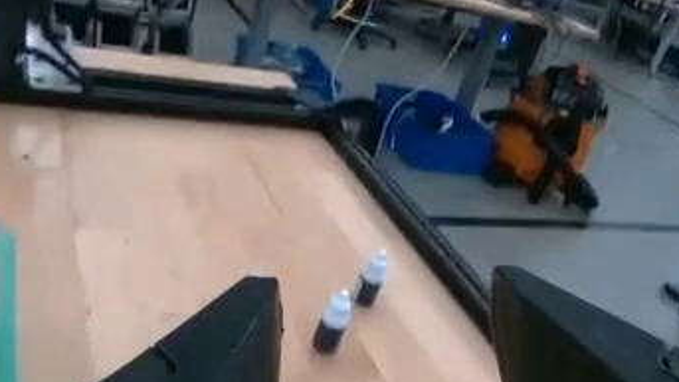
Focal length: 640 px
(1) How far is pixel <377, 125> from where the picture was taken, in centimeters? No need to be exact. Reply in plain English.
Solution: Somewhere near 83 centimeters.
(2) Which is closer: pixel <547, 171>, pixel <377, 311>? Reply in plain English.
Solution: Pixel <377, 311> is in front.
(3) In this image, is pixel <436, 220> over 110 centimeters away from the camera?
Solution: Yes
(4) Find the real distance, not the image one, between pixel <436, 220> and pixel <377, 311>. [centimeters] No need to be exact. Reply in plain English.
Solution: Approximately 203 centimeters.
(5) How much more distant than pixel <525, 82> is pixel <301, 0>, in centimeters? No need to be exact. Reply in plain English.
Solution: About 66 centimeters further away.
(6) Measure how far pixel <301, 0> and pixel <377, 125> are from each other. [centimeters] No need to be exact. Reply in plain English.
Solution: About 301 centimeters apart.
